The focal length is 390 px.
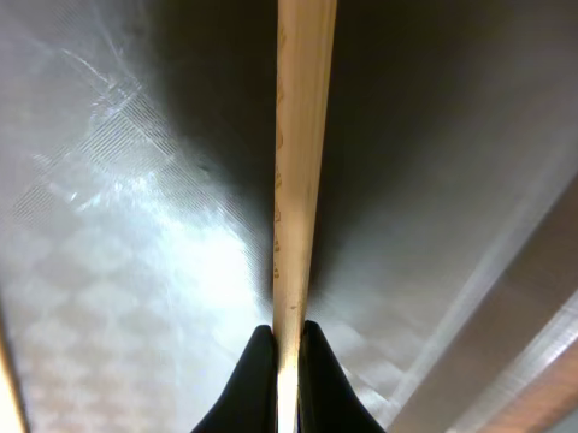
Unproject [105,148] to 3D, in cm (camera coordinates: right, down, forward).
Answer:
(-3.6, -1.3, 7.5)

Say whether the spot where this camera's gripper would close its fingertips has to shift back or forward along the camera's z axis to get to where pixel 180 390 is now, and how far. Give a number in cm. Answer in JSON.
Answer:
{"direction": "forward", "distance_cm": 3.7}

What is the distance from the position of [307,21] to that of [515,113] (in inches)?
1.64

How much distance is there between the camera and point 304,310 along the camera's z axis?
0.094 meters

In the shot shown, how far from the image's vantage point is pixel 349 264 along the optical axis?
9.6 cm

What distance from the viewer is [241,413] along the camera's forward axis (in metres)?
0.060

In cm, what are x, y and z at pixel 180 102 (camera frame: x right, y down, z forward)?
(-2.0, -2.0, 7.0)

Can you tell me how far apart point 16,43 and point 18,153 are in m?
0.022

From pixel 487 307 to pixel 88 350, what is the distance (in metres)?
0.117

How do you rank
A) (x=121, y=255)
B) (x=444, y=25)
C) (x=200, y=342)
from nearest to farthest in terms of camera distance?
(x=444, y=25)
(x=121, y=255)
(x=200, y=342)

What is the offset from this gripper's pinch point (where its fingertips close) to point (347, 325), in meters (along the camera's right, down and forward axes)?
(0.019, -0.004, 0.016)

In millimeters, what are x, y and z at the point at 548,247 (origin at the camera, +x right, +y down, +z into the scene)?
(61, 7, 93)

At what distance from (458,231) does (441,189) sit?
0.014 meters

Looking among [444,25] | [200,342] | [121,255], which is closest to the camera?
[444,25]

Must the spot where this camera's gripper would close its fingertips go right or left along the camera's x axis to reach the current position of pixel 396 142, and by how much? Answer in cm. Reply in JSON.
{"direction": "right", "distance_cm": 2.3}

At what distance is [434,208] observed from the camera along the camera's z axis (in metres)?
0.086

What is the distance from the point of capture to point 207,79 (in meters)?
0.067

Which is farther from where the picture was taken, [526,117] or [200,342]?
[200,342]

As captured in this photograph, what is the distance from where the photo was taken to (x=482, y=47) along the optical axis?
0.212 ft

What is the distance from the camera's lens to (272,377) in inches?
2.94

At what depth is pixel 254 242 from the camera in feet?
0.297

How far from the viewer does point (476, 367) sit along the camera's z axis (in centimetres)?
12.6

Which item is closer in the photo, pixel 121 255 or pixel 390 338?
pixel 121 255

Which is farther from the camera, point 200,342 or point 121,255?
point 200,342

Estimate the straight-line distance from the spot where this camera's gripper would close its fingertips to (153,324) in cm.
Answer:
3.9

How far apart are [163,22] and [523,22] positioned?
0.188 ft

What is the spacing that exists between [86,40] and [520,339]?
0.434 ft
